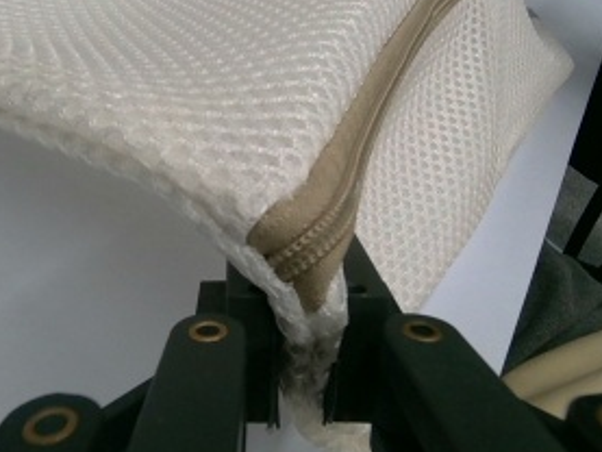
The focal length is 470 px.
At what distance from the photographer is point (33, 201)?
127 mm

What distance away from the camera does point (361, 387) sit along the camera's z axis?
0.259 ft

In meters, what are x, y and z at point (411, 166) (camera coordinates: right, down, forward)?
(0.033, -0.018, 0.148)

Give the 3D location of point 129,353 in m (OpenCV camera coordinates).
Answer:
(-0.045, 0.033, 0.118)

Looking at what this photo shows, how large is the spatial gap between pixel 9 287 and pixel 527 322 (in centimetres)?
26.1

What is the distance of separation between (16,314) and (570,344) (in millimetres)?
274

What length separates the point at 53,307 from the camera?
0.114 metres

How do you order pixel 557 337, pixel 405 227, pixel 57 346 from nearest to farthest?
pixel 57 346, pixel 405 227, pixel 557 337

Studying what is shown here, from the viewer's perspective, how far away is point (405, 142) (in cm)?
15.0

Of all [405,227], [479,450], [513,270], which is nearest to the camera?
[479,450]

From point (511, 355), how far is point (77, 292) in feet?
0.770

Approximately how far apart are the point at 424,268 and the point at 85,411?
0.107 metres

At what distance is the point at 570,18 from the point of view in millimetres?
376

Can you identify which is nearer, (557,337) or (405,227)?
(405,227)

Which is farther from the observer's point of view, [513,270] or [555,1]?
[555,1]

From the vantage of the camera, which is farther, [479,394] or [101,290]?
[101,290]

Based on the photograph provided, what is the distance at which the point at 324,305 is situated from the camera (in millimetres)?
75

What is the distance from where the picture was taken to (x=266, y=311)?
77mm

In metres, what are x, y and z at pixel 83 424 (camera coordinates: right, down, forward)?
(-0.025, 0.023, 0.051)

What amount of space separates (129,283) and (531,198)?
18.4cm

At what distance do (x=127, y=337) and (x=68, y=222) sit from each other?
3.8 centimetres

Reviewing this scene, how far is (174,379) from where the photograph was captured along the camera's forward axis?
0.192ft

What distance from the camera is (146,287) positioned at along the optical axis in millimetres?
129
